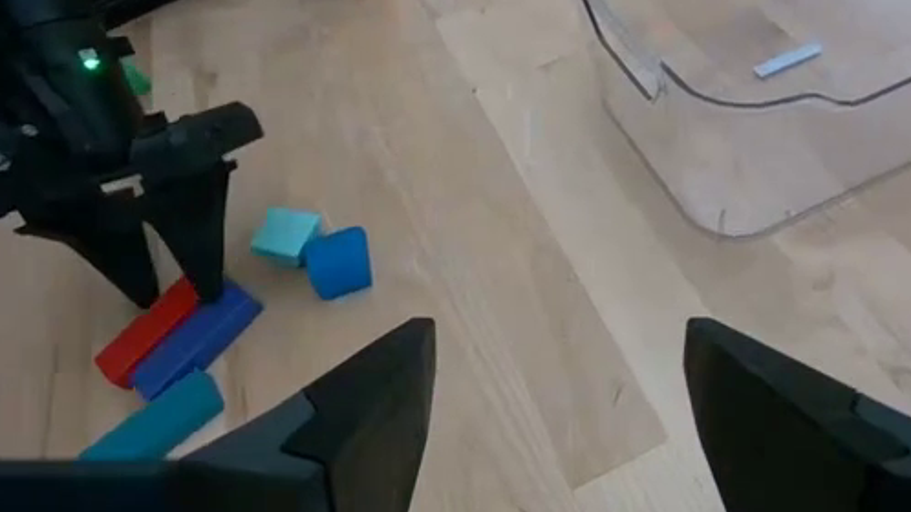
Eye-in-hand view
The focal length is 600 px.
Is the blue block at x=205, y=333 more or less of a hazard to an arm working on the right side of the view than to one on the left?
less
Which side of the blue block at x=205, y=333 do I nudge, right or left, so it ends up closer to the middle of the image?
left
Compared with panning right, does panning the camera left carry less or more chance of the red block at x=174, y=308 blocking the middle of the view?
more
